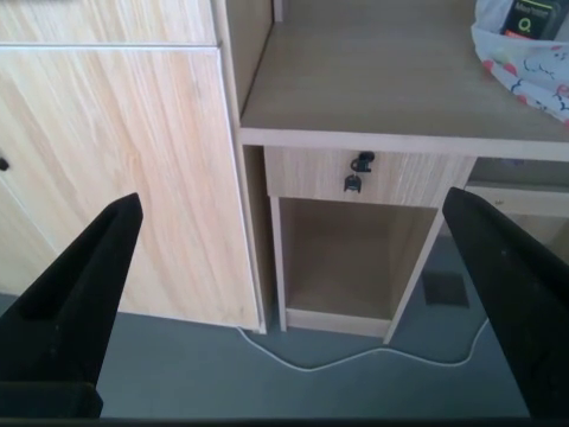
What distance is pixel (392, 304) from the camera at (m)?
0.901 m
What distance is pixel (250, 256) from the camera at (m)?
0.706 m
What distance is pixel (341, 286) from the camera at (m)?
0.961 m
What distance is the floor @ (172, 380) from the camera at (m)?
0.915 m
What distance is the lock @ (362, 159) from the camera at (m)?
0.519 m
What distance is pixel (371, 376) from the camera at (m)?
0.944 m
